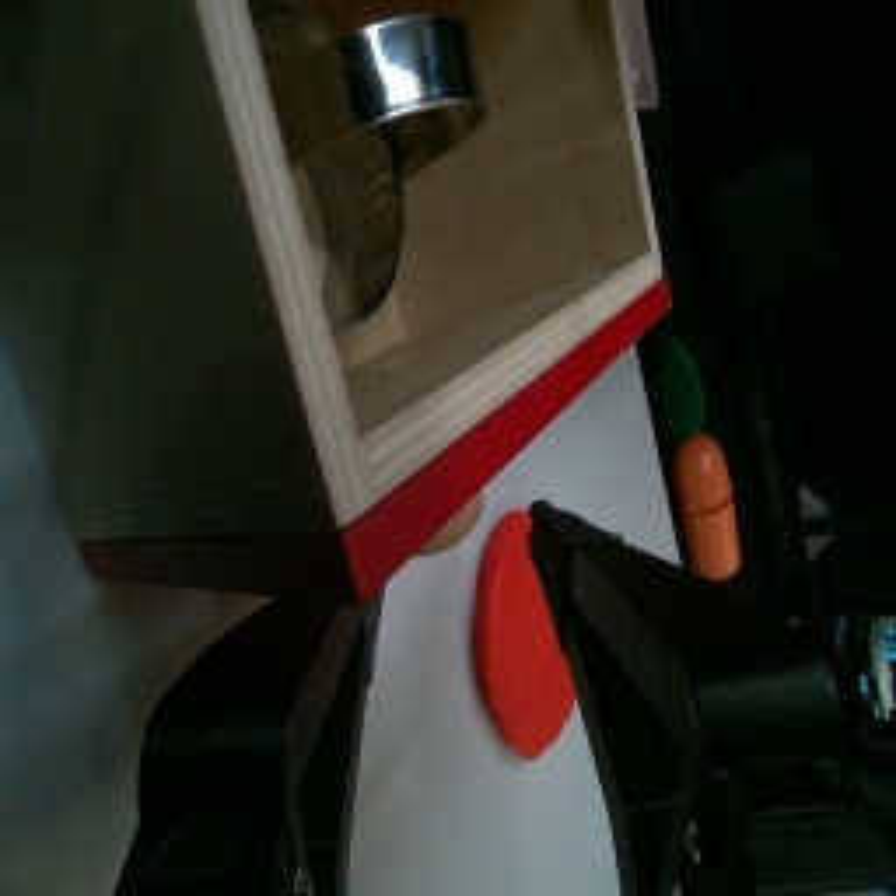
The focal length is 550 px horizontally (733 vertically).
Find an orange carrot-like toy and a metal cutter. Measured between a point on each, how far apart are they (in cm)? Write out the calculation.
Orange carrot-like toy: pixel (708, 495), depth ≈ 33.2 cm
Metal cutter: pixel (418, 68), depth ≈ 9.6 cm
Difference in the image plane ≈ 17.7 cm
Depth difference = 33.2 − 9.6 = 23.6 cm
Straight-line distance = √(difference in the image plane² + depth difference²) = √(17.7² + 23.6²) = 29.5 cm
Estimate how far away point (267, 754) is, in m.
0.07
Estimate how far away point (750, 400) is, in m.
0.50
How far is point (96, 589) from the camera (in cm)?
10.0
